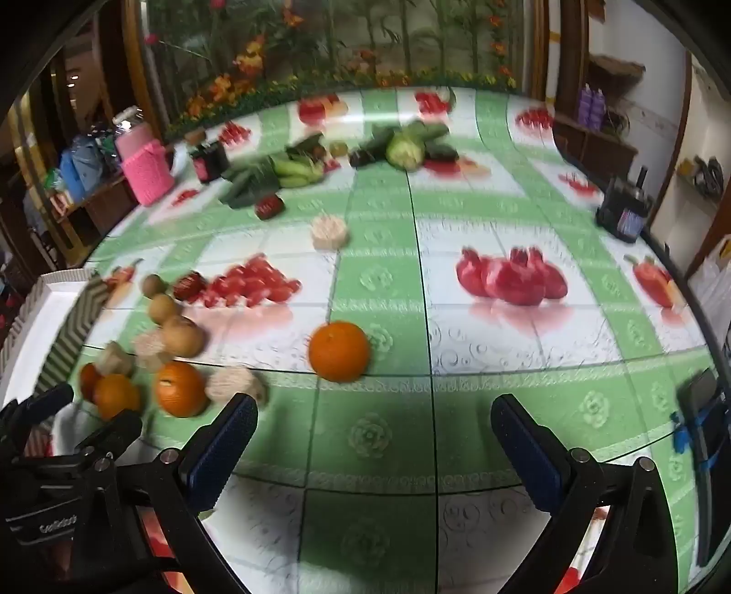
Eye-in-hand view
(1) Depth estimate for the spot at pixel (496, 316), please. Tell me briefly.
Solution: About 6 in from the camera.
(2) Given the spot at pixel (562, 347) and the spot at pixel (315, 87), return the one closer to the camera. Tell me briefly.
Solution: It looks like the spot at pixel (562, 347) is nearer.
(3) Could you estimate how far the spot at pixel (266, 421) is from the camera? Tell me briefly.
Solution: I'd estimate 5 in.
